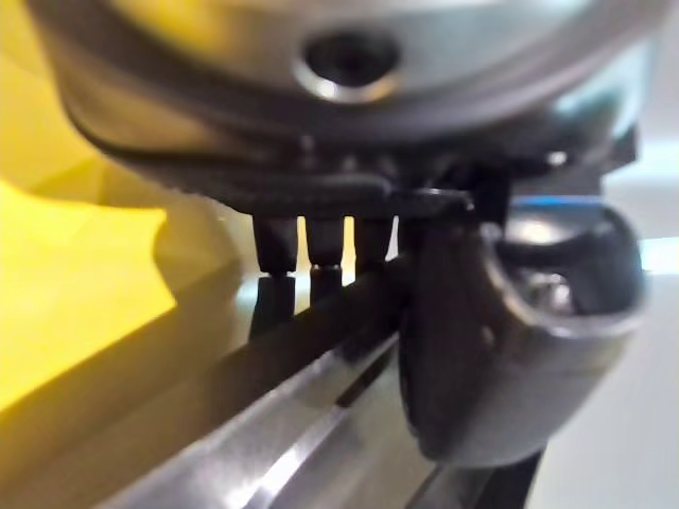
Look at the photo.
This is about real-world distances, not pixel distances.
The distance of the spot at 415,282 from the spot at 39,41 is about 7.4 cm.
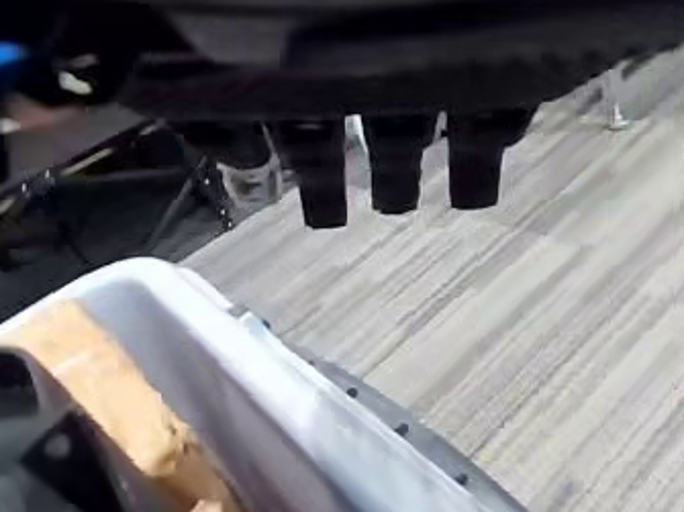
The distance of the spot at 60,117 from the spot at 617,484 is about 89.3 cm.
